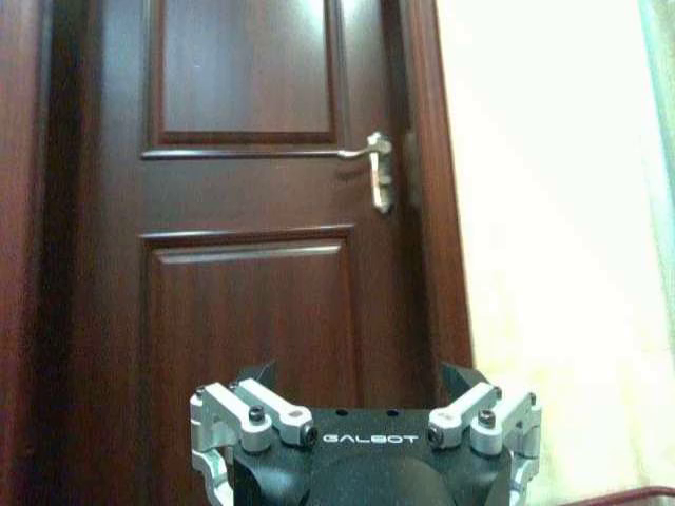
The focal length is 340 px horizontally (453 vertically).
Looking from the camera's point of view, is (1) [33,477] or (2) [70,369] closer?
(1) [33,477]

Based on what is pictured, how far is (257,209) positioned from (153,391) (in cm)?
32.8

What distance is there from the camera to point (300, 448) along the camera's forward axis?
12.2cm

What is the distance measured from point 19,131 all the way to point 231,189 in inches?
13.45

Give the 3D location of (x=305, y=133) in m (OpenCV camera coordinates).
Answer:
(-0.080, -0.204, 0.764)

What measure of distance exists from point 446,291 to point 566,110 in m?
0.44

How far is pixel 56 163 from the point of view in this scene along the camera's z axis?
0.60 m

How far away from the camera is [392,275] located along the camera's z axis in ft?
2.45

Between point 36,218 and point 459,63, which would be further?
point 459,63

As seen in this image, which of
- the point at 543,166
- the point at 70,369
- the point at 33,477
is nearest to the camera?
the point at 33,477

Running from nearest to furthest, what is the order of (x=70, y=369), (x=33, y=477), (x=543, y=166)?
(x=33, y=477) → (x=70, y=369) → (x=543, y=166)

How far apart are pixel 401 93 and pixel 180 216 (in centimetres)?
51.4

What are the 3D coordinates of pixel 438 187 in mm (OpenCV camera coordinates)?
(192, -102, 679)

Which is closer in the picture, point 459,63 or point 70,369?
point 70,369

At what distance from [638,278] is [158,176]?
1.02 m

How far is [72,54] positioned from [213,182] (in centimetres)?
31.8

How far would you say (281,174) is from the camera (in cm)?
73.9

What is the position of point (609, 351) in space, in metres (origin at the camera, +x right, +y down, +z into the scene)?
(0.549, 0.148, 0.697)

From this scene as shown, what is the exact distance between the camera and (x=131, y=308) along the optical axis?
2.143 feet

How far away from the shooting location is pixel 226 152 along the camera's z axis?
0.73 meters

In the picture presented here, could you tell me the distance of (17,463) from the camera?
19.99 inches

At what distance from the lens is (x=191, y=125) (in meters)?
0.72

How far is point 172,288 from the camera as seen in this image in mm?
671
